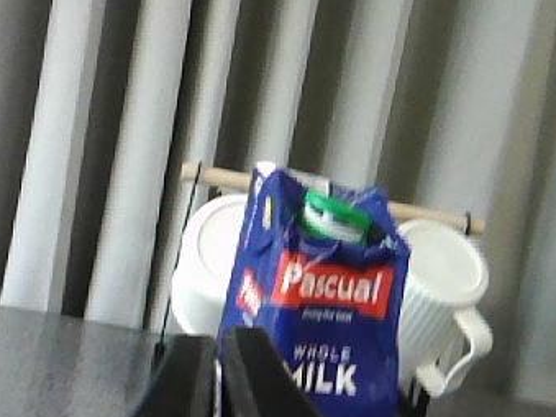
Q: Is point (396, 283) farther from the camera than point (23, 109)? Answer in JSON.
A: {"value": false}
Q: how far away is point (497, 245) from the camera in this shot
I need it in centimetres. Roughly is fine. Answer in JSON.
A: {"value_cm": 83}
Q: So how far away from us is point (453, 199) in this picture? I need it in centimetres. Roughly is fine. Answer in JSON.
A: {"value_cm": 78}
